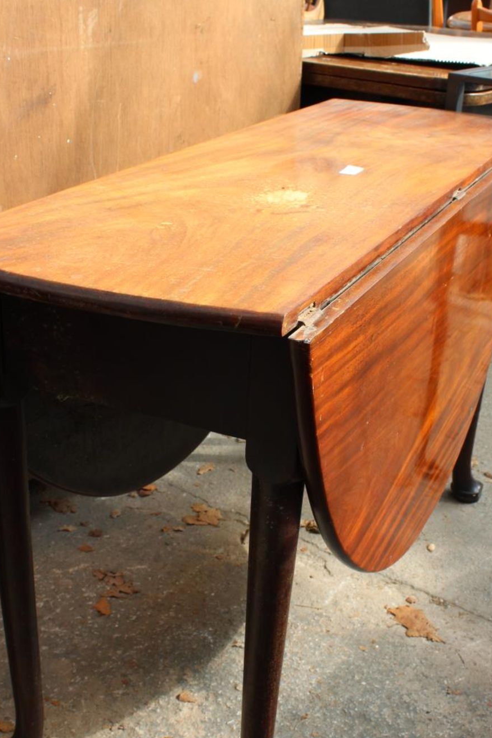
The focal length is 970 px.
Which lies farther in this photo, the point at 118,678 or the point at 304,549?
the point at 304,549

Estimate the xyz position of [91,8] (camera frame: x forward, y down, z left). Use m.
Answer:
(1.86, -0.69, 0.29)

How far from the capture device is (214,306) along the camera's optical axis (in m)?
0.98

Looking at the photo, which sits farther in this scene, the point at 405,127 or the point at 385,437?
the point at 405,127

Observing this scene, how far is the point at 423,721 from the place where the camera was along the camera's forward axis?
1.64m

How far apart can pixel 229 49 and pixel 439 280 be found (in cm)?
111

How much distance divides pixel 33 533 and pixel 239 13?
1280mm

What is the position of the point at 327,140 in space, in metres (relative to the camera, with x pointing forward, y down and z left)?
(1.76, -0.41, -0.15)

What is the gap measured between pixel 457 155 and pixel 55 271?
2.90 feet

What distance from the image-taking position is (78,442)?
158cm

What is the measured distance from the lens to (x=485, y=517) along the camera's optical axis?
231 cm

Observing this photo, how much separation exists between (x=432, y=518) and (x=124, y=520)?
72 cm

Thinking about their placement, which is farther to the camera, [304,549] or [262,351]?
[304,549]

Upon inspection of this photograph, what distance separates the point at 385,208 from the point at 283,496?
0.45 metres

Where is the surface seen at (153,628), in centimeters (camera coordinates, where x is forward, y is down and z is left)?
(187, 50, 18)

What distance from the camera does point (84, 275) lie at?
105 cm

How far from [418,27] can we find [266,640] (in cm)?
322

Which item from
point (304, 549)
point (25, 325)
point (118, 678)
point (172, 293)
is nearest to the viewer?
point (172, 293)

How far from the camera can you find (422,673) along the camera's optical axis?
1763 mm

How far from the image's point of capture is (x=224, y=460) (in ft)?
8.34

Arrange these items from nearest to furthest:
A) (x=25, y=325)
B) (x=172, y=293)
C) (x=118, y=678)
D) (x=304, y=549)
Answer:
(x=172, y=293)
(x=25, y=325)
(x=118, y=678)
(x=304, y=549)

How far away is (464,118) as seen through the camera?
80.2 inches

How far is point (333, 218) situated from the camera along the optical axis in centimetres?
128
